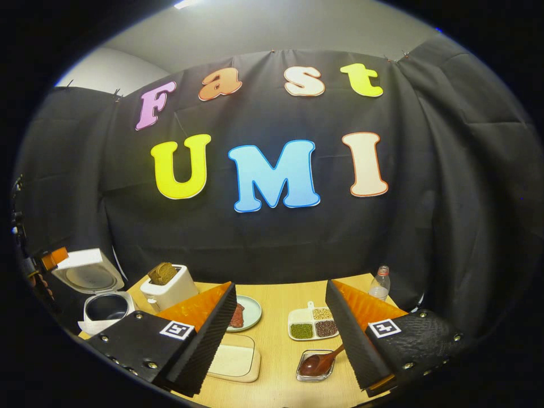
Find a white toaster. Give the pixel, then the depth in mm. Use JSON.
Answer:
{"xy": [168, 286], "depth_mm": 485}

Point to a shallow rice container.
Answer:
(234, 360)

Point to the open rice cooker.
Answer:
(100, 300)

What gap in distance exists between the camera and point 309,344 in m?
0.37

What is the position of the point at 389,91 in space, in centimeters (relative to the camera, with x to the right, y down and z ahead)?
(60.8, -68.7, 63.4)

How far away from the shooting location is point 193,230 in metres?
0.77

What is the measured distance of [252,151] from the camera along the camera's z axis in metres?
0.73

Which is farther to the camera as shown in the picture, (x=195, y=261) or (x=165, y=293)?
(x=195, y=261)

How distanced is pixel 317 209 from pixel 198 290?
666 millimetres

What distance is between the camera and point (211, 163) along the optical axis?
0.74m

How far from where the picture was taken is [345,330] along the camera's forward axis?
0.257 feet

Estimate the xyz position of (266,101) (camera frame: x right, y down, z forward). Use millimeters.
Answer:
(-32, -522, 702)

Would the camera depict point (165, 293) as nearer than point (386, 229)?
Yes

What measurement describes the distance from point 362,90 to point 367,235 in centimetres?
81.2

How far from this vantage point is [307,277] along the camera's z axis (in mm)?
748

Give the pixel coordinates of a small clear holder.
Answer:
[313, 375]

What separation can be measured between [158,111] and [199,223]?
0.71 meters

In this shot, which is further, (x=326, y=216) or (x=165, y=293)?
(x=326, y=216)

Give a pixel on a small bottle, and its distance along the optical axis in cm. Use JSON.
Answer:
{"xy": [381, 284], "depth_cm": 38.9}

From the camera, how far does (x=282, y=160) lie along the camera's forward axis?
2.369 feet

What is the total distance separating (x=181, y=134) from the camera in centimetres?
72.3

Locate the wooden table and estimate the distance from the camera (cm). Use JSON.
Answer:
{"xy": [279, 300], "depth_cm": 60.3}

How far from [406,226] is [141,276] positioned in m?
1.37
